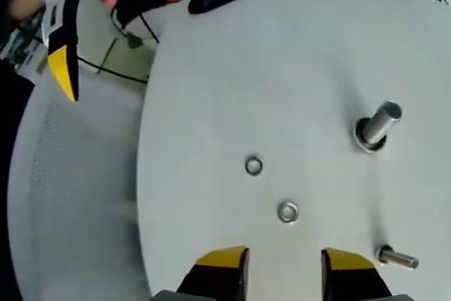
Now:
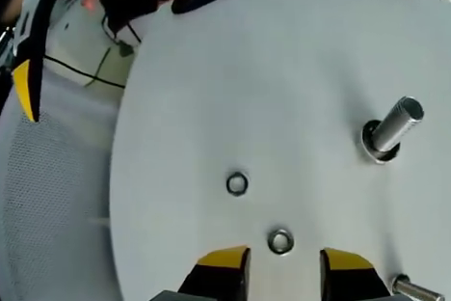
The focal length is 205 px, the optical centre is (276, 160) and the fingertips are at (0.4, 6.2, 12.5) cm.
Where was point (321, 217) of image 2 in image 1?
[320, 195]
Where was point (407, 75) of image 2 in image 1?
[400, 76]
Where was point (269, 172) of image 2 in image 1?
[279, 157]
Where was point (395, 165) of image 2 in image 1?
[384, 155]
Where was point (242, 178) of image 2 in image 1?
[257, 161]
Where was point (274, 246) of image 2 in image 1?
[282, 216]
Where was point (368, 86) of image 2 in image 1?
[362, 86]
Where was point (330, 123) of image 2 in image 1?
[329, 119]
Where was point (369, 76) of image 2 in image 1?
[364, 78]
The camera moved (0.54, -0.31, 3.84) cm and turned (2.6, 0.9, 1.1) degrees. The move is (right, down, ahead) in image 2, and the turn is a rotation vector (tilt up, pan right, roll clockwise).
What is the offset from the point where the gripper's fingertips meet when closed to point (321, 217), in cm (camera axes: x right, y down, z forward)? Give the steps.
In image 1: (320, 195)
Lens distortion: too large to triangulate
Depth: about 14.4 cm
Right of the camera: about 3.3 cm
Down from the camera: about 4.2 cm
From the fingertips = (right, down, depth) - fingertips = (3.3, 4.2, 14.4) - (0.4, 6.2, 12.5) = (2.9, -2.0, 1.9) cm
Between the fingers? no
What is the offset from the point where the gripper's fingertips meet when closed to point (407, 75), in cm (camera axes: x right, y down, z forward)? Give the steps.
In image 1: (400, 76)
Lens distortion: too large to triangulate
Depth: about 18.3 cm
Right of the camera: about 14.7 cm
Down from the camera: about -9.6 cm
From the fingertips = (right, down, depth) - fingertips = (14.7, -9.6, 18.3) - (0.4, 6.2, 12.5) = (14.3, -15.8, 5.8) cm
Between the fingers? no
